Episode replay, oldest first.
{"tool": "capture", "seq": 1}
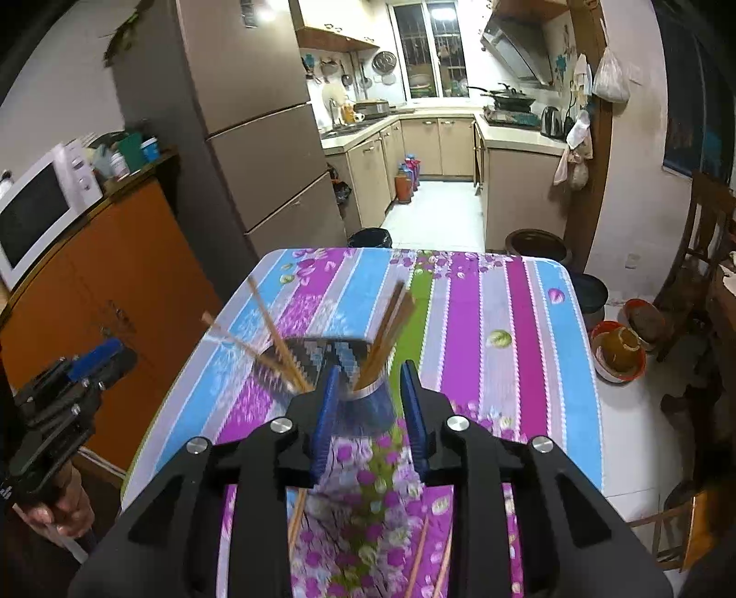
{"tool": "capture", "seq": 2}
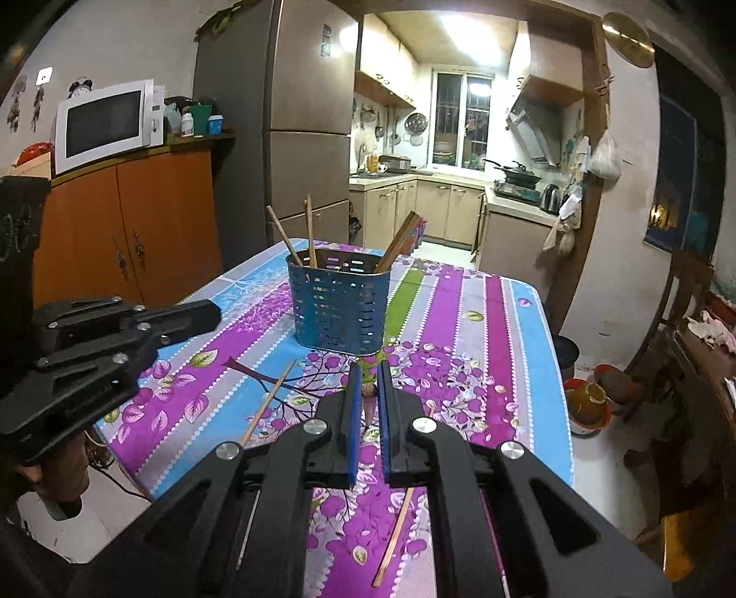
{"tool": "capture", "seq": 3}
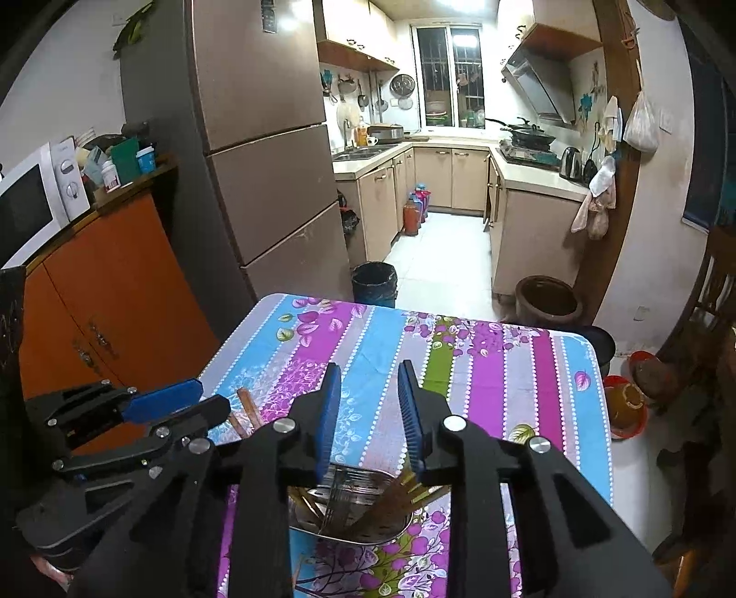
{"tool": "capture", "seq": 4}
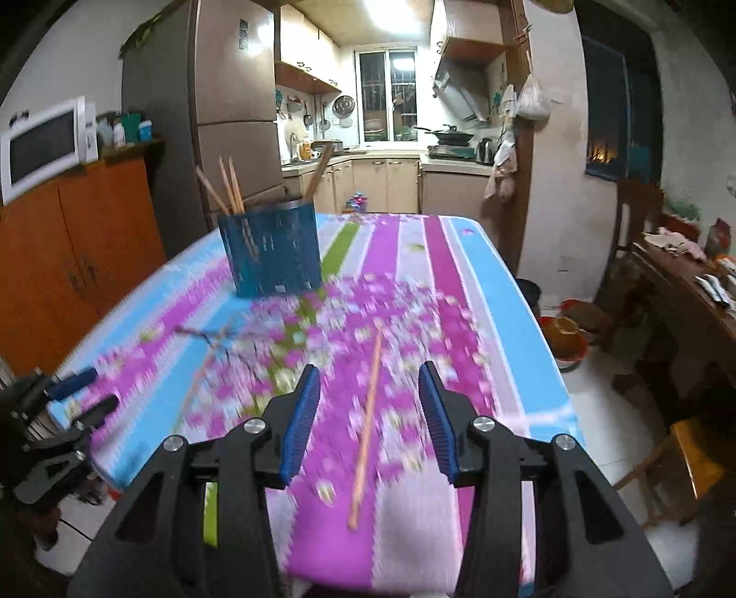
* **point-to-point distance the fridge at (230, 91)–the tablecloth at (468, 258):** 1119 mm.
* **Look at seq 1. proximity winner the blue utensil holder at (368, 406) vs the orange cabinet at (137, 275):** The blue utensil holder.
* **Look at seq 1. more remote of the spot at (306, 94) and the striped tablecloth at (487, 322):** The spot at (306, 94).
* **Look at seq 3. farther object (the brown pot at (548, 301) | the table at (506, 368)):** The brown pot.
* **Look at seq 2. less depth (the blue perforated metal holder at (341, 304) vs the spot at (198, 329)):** The spot at (198, 329).
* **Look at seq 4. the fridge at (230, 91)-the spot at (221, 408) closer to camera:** The spot at (221, 408).
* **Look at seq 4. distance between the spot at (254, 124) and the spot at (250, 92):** 167 mm.
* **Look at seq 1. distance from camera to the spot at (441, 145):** 2547 mm.
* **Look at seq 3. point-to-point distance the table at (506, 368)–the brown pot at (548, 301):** 1182 mm.
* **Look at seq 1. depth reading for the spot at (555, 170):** 1153 mm.
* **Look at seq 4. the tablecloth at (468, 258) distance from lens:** 509 mm.
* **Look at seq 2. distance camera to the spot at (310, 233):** 416 mm.
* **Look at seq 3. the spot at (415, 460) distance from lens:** 74 mm.
